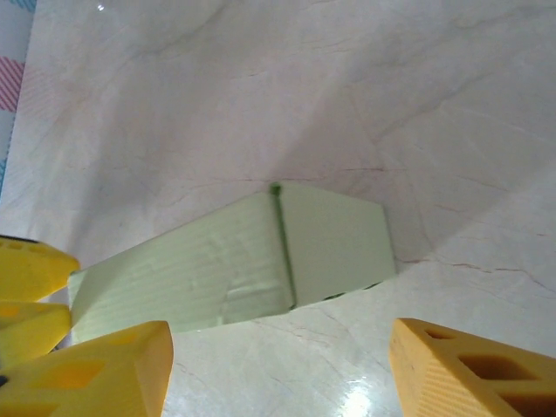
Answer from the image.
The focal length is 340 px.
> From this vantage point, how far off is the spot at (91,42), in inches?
16.5
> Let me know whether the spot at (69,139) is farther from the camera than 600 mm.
Nope
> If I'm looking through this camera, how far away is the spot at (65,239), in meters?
0.414
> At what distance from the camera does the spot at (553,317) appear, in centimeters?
14.6
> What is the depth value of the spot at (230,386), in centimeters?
24.5
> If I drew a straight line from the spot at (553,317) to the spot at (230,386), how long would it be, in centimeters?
19.9
